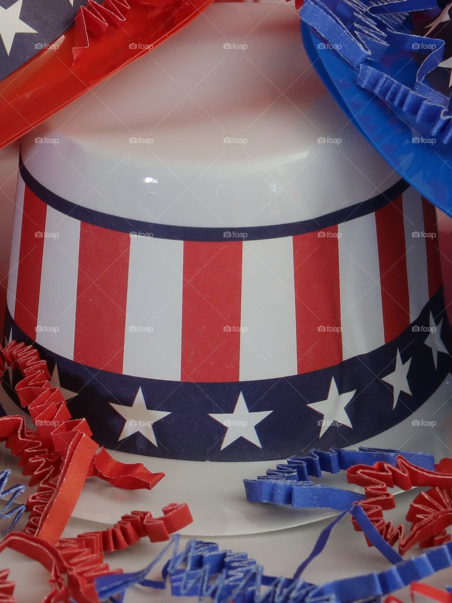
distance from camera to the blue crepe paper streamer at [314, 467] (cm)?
22.3
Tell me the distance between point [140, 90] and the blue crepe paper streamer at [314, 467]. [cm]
7.9
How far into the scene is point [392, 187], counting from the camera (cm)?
23.5
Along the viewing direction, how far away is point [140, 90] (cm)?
23.9
